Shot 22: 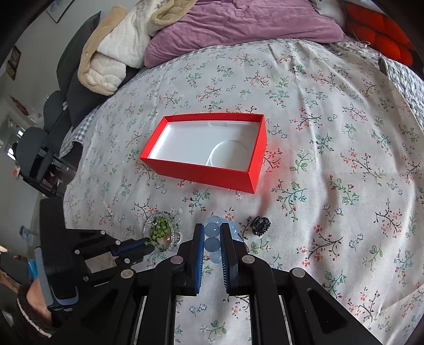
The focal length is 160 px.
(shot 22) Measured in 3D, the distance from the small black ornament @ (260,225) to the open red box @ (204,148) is 12.8 cm.
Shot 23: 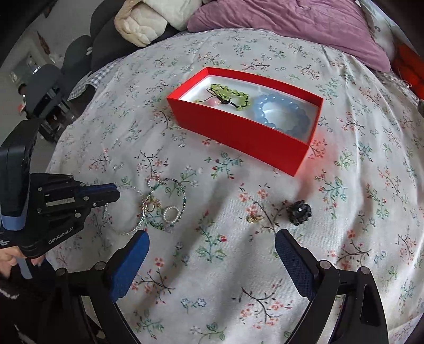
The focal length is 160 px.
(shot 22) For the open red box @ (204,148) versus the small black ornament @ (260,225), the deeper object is the open red box.
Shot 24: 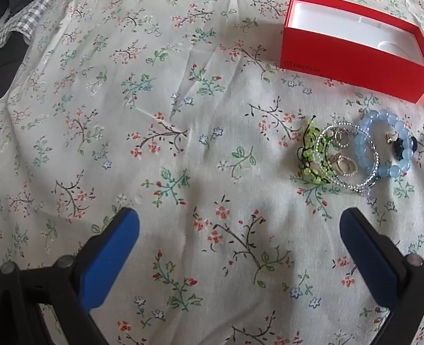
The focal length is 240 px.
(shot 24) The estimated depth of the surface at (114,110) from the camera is 24.3 cm.
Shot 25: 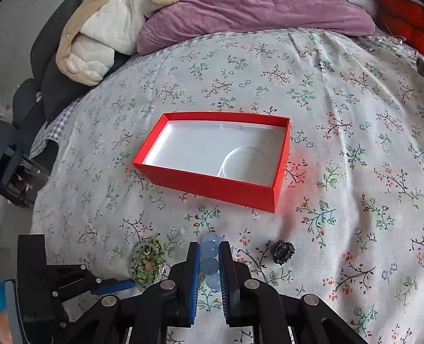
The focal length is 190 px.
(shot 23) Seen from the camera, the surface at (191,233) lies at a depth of 16.0 cm.
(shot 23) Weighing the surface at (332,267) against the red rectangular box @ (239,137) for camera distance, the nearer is the surface at (332,267).
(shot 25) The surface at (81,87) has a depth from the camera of 69.7 cm.
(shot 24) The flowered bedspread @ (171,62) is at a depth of 25.4 cm.
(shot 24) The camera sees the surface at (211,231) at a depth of 18.2 cm.
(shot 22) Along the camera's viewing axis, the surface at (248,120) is 21.2 cm out.
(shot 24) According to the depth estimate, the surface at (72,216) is 19.5 cm from the camera.
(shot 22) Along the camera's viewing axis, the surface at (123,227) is 26.7 cm out.
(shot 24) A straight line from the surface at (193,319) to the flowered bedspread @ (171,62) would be 26.0 cm long.
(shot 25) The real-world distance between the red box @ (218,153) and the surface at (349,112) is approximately 21.4 cm.
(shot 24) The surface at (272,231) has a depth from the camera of 17.4 cm.
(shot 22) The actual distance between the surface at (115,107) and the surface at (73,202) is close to 37.1 cm.
